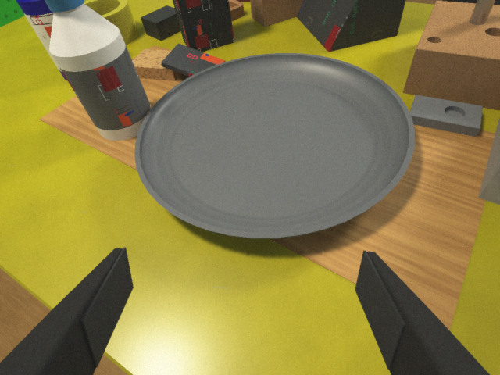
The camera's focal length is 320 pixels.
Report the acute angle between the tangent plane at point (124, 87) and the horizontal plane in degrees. ~90 deg
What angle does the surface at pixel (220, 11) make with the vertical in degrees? ~0 deg
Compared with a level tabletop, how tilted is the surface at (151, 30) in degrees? ~90 deg
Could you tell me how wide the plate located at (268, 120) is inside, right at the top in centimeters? ~26 cm
